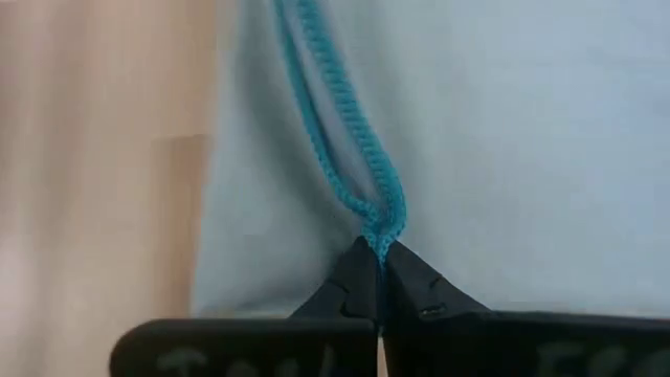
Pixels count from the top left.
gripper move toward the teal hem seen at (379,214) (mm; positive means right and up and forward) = 5, 3, 19
